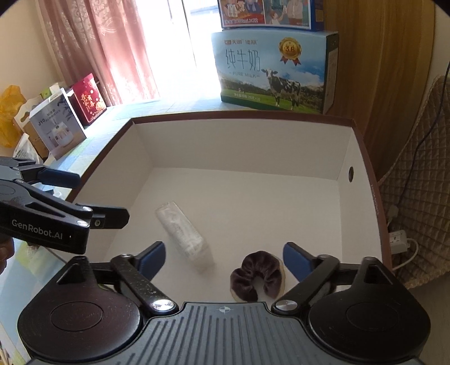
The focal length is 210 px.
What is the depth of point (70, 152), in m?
0.537
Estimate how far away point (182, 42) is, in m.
1.298
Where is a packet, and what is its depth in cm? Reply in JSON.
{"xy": [184, 231], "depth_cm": 24.0}
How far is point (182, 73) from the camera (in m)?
1.502
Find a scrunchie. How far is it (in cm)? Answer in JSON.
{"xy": [257, 276], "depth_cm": 21.6}
